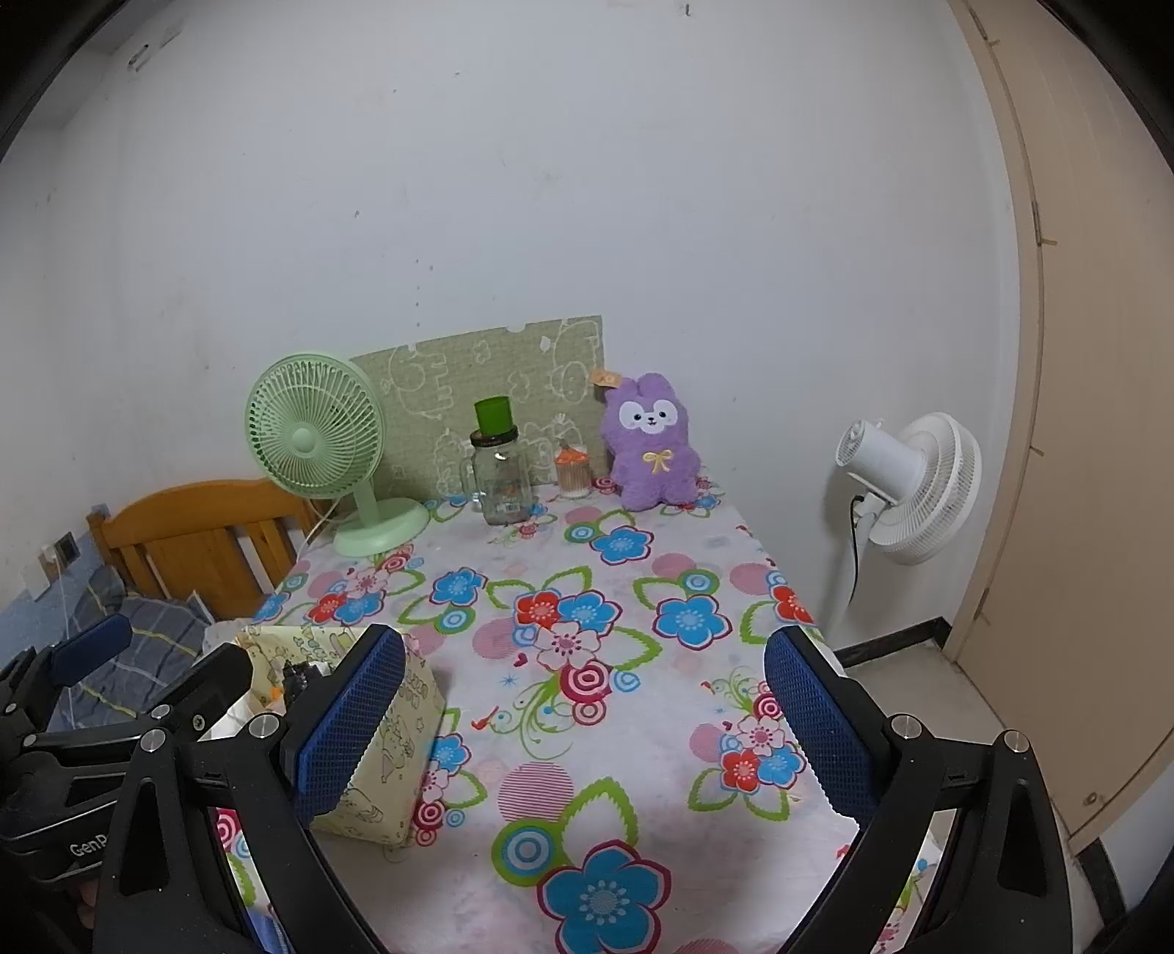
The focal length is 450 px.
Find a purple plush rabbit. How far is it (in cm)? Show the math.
Pixel: (646, 422)
Endpoints: (613, 451), (687, 433)
Span in pixels = √((687 - 613)² + (451 - 433)²) = 76 px
Real span ≈ 11.7 cm
Depth = focal length × real span / span in pixels = 450 × 11.7 / 76 = 69.3 cm
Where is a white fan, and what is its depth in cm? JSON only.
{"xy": [923, 475], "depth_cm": 60.8}
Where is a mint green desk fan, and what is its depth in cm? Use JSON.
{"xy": [312, 415], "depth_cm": 49.6}
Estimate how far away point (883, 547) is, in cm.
66.7
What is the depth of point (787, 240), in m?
0.63
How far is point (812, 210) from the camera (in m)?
0.60
